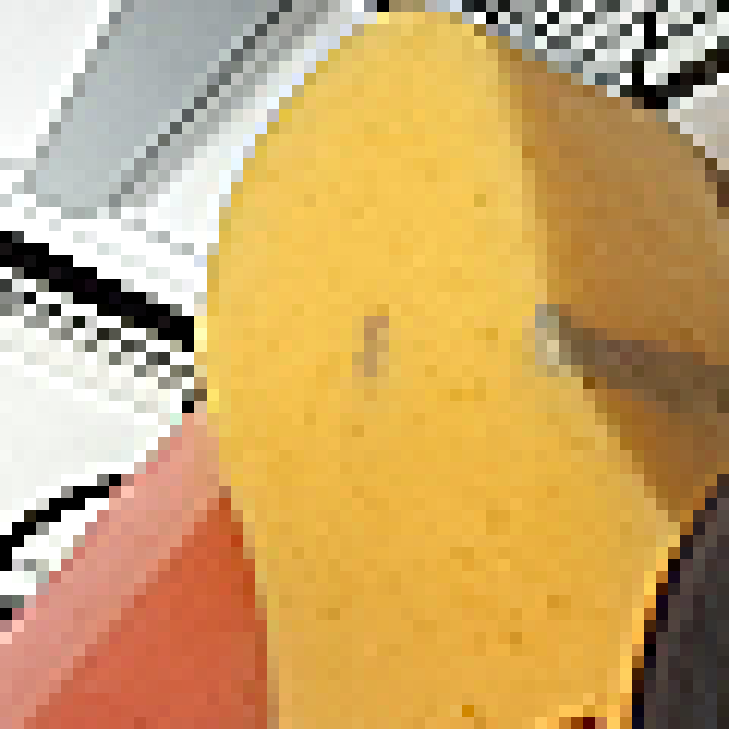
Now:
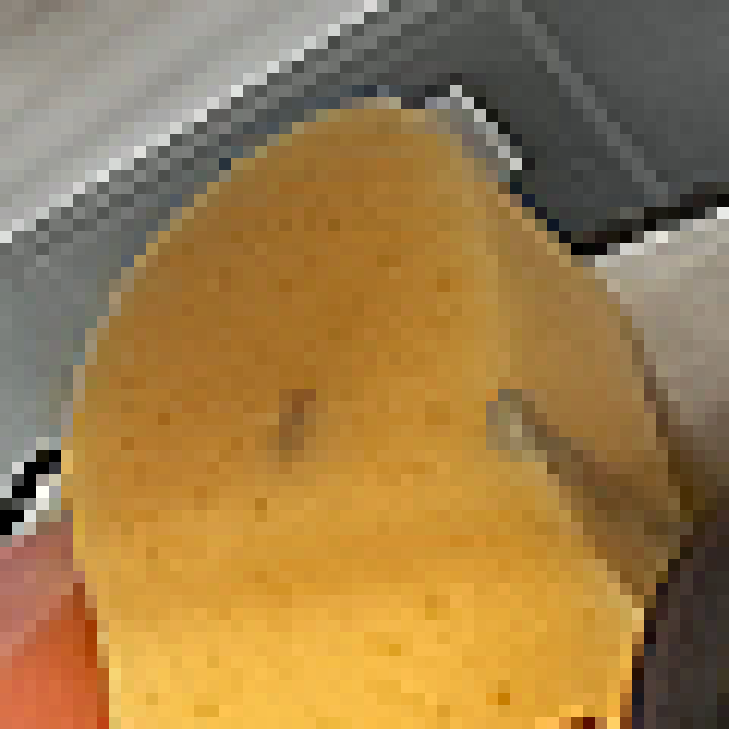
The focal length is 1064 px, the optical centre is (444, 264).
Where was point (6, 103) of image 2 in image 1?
out of view
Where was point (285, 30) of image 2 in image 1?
out of view
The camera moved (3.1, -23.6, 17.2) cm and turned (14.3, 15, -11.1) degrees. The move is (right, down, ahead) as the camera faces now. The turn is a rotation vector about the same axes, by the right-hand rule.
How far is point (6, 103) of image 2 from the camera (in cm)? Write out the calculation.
In image 1: out of view, so can't triangulate
Estimated depth ≈ 44.3 cm
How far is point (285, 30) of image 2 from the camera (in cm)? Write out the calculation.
In image 1: out of view, so can't triangulate
Estimated depth ≈ 35.5 cm
